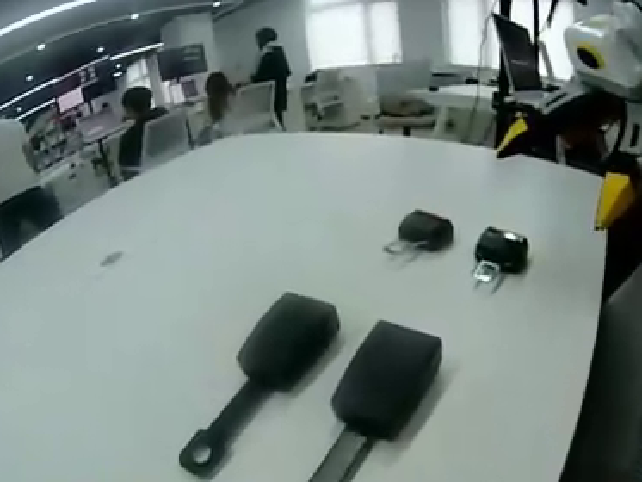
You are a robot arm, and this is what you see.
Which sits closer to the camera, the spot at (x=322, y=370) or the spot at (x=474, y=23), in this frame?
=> the spot at (x=322, y=370)
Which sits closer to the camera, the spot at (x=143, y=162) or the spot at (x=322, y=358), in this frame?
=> the spot at (x=322, y=358)
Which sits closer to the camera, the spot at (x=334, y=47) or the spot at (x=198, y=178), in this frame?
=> the spot at (x=198, y=178)
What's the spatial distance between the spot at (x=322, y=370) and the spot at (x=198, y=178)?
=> 0.607 m
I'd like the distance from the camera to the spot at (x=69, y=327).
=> 0.333 m
